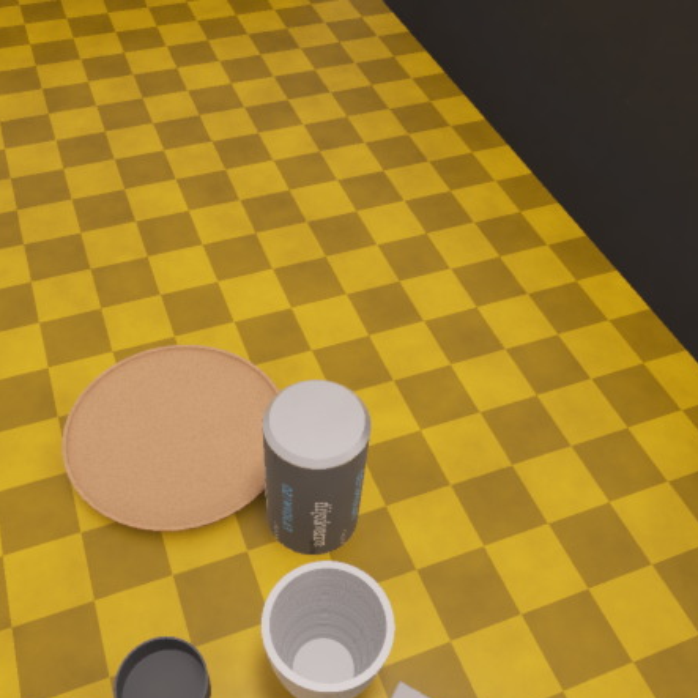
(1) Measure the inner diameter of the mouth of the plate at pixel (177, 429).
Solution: Roughly 16.6 cm
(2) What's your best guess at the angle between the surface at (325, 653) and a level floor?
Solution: Roughly 0°
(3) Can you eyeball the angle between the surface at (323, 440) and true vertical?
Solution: Roughly 90°
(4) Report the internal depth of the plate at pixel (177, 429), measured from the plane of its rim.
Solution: Roughly 0.9 cm
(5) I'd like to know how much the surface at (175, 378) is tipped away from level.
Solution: Roughly 0°
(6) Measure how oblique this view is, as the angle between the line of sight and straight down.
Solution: Roughly 41°
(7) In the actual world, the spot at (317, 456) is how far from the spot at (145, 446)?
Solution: Roughly 19.4 cm
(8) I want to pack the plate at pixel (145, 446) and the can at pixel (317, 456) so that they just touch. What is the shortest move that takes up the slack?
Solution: Roughly 0.5 cm
